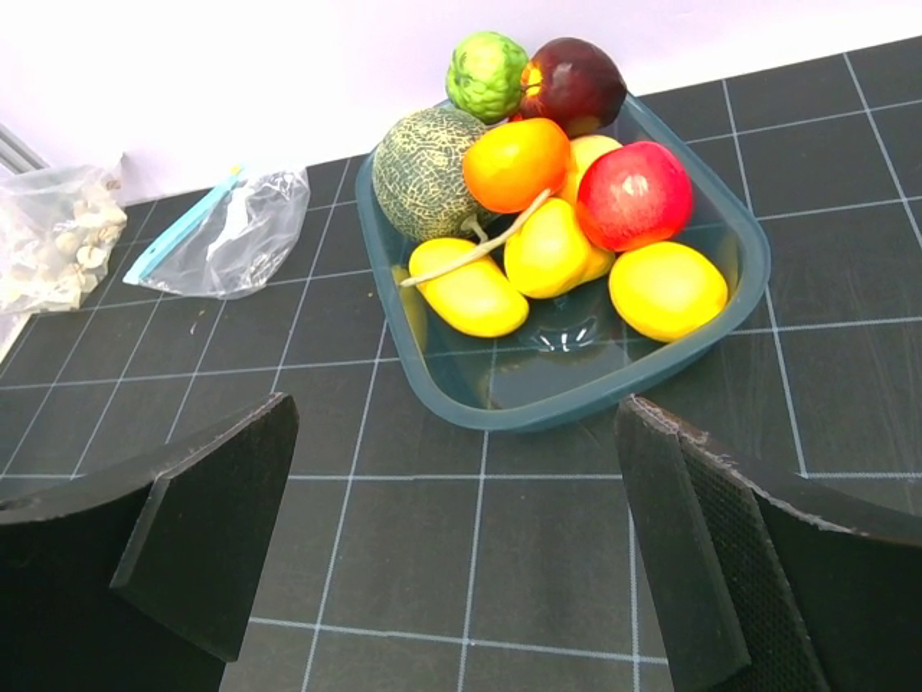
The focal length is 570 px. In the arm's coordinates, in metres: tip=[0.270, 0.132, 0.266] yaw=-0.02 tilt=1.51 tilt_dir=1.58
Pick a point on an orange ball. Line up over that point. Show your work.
Orange ball: pixel (520, 159)
Where the gripper would land: (599, 605)
Gap right in the picture ≈ 0.001 m
Gap up in the picture ≈ 0.269 m
Picture right, in the arm's axes = (cos(yaw), sin(yaw)) = (cos(-0.02), sin(-0.02)) = (1.000, -0.020)
Picture up, in the arm's axes = (-sin(yaw), cos(yaw)) = (0.020, 1.000)
Move = gap right * picture right + gap up * picture up = 0.001 * (1.000, -0.020) + 0.269 * (0.020, 1.000) = (0.006, 0.269) m
New position = tip + move = (0.270, 0.132) + (0.006, 0.269) = (0.276, 0.401) m
Distance to move = sqrt(0.006^2 + 0.269^2) = 0.269 m
Lined up to begin with (within 0.02 m)? 0.269 >= 0.02, so no
